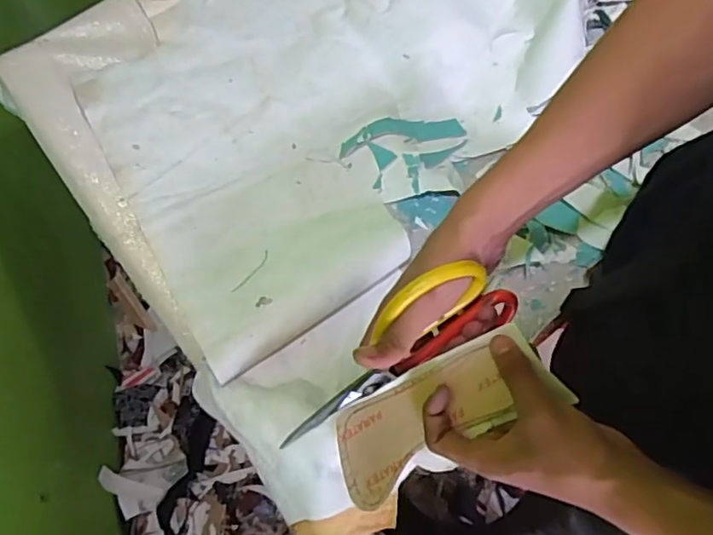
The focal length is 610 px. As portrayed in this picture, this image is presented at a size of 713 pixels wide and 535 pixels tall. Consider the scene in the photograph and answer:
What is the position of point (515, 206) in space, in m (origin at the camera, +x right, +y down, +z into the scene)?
(0.107, -0.041, 0.413)

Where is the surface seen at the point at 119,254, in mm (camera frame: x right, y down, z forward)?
(-237, -13, 614)

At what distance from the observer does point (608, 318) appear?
45.2 cm

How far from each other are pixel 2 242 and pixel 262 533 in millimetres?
649

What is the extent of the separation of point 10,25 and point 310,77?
32.94 inches

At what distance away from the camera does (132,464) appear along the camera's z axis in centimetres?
114.0

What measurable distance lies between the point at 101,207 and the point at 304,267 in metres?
0.217

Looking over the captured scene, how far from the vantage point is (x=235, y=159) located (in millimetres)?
642

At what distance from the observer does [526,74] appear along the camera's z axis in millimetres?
658

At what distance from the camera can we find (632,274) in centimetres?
43.5

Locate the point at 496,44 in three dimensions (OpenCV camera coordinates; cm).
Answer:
(15.6, -24.8, 68.1)

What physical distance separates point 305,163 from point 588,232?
0.296 m

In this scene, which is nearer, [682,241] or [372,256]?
[682,241]

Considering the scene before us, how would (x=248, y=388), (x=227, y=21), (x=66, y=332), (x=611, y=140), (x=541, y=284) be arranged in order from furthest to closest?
1. (x=66, y=332)
2. (x=227, y=21)
3. (x=541, y=284)
4. (x=248, y=388)
5. (x=611, y=140)

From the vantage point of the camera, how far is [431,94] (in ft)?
2.179

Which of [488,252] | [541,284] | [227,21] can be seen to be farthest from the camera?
[227,21]

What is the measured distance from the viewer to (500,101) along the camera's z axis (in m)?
0.668

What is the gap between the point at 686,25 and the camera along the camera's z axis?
34.0 centimetres

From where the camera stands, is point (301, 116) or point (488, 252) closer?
point (488, 252)

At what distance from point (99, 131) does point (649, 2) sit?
51.9cm

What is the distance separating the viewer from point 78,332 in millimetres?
1152

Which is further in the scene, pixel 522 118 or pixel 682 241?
pixel 522 118

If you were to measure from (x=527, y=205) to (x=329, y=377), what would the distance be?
245 mm
